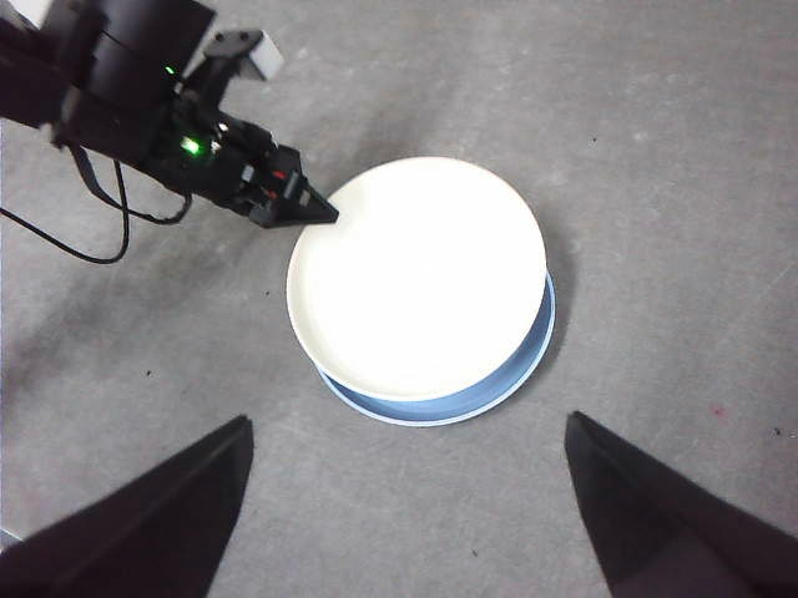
The white plate at pixel (414, 275) has a width of seven inches.
As the crow flies, the blue plate at pixel (493, 393) to the white plate at pixel (414, 275) is four inches.
